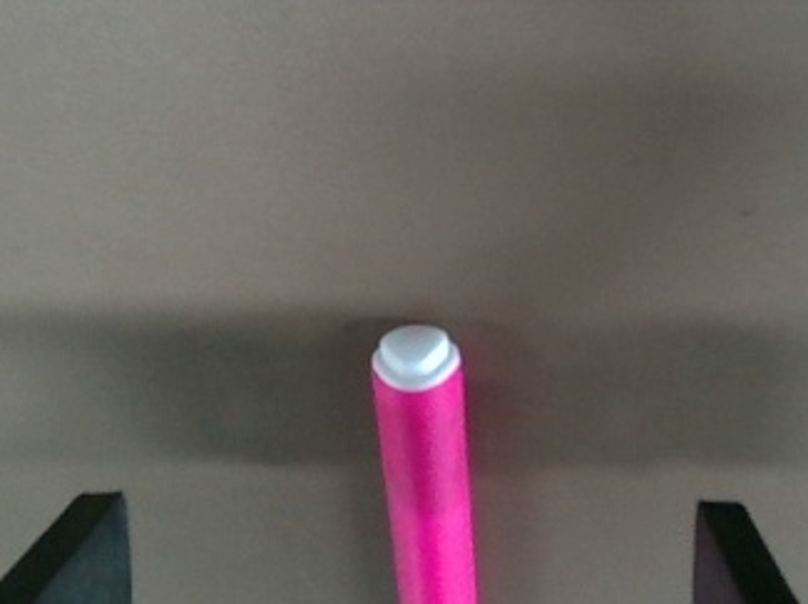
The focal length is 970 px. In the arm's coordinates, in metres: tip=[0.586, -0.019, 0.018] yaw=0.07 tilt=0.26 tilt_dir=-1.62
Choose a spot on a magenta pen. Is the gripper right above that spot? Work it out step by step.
Magenta pen: at (418, 391)
Spot straight below the gripper: (426, 467)
Offset right in the image ≈ -0.001 m
Offset up in the image ≈ 0.017 m
Image right, in the arm's axes = (cos(yaw), sin(yaw)) = (cos(0.07), sin(0.07)) = (0.998, 0.070)
Image up, in the arm's axes = (-sin(yaw), cos(yaw)) = (-0.070, 0.998)
Move = offset right × image right + offset up × image up = -0.001 × (0.998, 0.070) + 0.017 × (-0.070, 0.998) = (-0.002, 0.017) m
Goal = tip + move = (0.586, -0.019) + (-0.002, 0.017) = (0.584, -0.002) m
Length of the move = √((-0.002)² + 0.017²) = 0.017 m
Lined up (within 0.02 m)? 0.017 < 0.02, so yes
